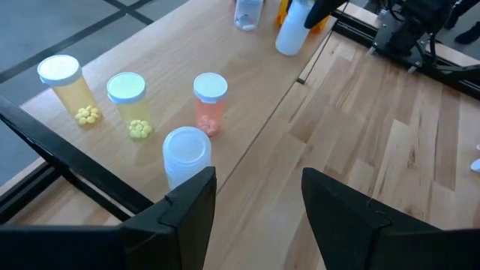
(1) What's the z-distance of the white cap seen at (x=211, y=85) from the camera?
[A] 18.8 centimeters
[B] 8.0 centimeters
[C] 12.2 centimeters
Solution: A
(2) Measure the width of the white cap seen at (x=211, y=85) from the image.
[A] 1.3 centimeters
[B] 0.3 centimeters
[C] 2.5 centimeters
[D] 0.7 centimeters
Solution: C
